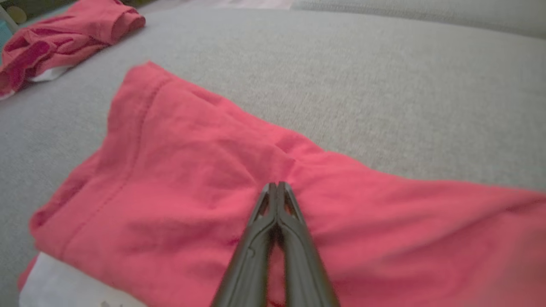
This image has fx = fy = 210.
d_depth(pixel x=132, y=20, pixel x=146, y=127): 17.9 centimeters
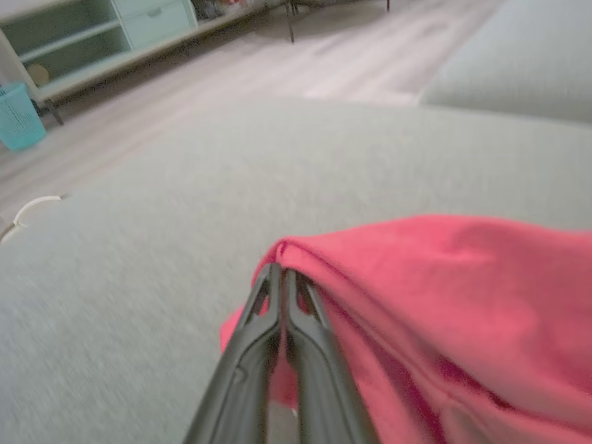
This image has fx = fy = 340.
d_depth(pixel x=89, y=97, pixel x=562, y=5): 130.8 centimeters
